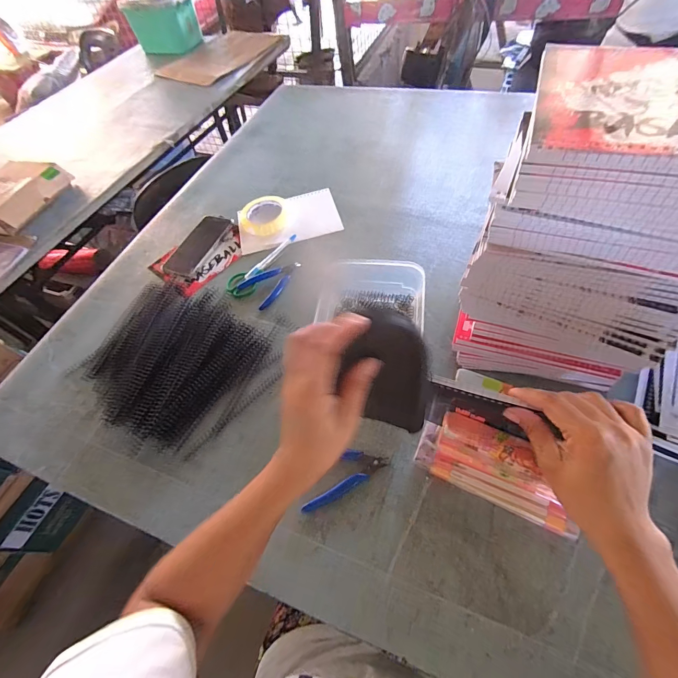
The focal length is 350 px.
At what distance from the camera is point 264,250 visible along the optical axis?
2.343 feet

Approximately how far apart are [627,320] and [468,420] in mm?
176

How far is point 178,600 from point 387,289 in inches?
18.93

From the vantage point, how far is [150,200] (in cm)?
103.8

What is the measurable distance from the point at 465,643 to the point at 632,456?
270 mm

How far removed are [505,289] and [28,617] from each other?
1.712m

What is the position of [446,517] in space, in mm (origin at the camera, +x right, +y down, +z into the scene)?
(129, 214, 420)

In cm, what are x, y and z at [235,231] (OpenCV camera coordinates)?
(-22.5, -23.5, 76.1)

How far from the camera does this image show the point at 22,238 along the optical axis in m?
1.072

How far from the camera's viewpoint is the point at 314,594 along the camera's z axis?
396mm

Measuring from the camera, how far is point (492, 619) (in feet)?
1.198

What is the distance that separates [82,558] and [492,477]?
4.908 ft

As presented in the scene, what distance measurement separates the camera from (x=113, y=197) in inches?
49.27

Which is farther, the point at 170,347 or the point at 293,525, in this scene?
the point at 170,347

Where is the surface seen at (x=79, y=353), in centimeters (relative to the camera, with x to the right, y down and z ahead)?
(-46.5, 2.7, 62.6)

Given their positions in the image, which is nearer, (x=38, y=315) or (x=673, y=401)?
(x=673, y=401)

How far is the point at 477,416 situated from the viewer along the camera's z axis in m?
0.354

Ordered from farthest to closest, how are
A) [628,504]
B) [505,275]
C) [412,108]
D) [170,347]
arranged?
1. [412,108]
2. [170,347]
3. [505,275]
4. [628,504]

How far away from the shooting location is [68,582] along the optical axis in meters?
1.207

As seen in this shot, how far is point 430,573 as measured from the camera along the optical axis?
39.6 centimetres

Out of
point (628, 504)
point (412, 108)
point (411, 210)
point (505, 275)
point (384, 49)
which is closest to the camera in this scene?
point (628, 504)

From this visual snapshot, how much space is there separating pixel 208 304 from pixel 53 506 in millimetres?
1054

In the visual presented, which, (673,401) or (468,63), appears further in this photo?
(468,63)
